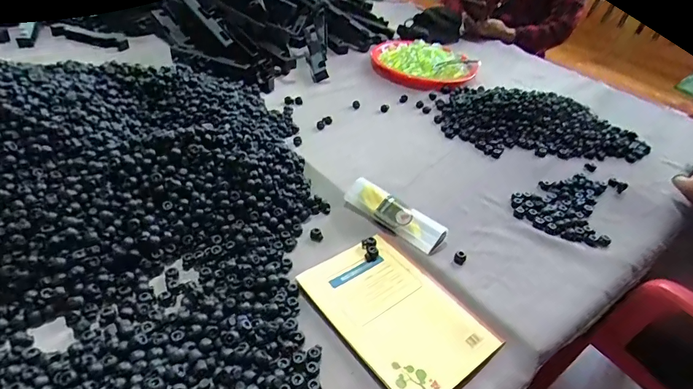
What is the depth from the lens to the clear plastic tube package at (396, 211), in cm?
59.7
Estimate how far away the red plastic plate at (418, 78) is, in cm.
103.7
